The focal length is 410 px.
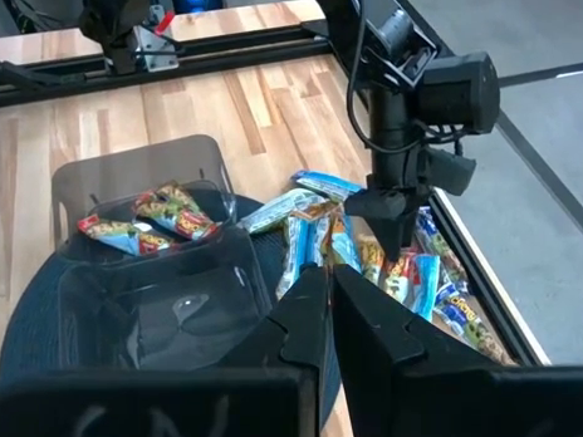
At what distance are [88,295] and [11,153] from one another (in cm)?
30.1

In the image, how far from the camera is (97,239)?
0.497 m

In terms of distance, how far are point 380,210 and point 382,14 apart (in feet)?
0.630

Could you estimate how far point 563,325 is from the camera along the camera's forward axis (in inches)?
53.62

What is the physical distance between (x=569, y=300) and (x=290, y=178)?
132.4cm

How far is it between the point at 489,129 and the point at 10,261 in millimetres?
571

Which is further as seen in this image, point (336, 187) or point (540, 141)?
point (540, 141)

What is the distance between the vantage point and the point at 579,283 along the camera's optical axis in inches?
57.18

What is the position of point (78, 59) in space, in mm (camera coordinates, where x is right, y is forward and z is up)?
(-358, 690, 268)

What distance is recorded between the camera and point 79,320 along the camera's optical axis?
0.422 metres

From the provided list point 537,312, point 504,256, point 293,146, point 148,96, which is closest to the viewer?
point 293,146

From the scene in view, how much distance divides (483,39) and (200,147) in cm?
227.9

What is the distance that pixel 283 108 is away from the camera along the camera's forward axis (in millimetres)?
671

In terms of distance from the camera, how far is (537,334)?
1.340 m

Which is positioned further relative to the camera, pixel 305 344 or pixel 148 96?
pixel 148 96

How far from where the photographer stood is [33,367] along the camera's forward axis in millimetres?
435

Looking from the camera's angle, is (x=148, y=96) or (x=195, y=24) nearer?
(x=148, y=96)

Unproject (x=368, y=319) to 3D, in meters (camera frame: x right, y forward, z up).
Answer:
(0.014, 0.074, -0.018)

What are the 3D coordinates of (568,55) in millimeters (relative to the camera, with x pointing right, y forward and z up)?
(1533, 2216, 900)

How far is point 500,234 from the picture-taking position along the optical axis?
154.7 centimetres

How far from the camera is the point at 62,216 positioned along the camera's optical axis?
0.479 m

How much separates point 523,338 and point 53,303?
53.9 centimetres

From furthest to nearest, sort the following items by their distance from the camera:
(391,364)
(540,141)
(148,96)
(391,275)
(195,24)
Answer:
(540,141) > (195,24) > (148,96) > (391,275) > (391,364)
